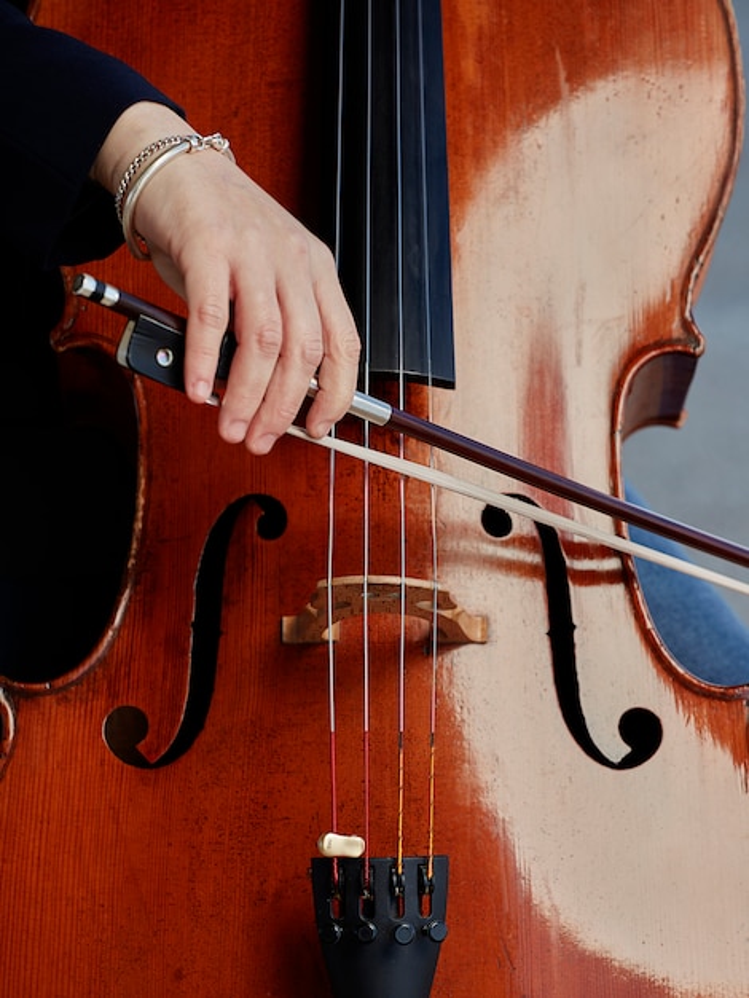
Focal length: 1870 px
1. Estimate how far the cello bridge @ column 381, row 603 lies from the f-hole @ column 203, row 641 in the physical scene.
3.6 in
2. The f-hole @ column 203, row 641 — depth?
34.0 in
3. What's the range from the camera to the cello bridge?
32.7 in
4. Say the depth of the spot at column 8, row 75.
33.5 in
5. please estimate depth for the spot at column 564, row 805
32.5 in
6. Say the depth of the spot at column 67, row 356.
37.9 in
7. Range to the spot at column 523, row 660?
33.7 in
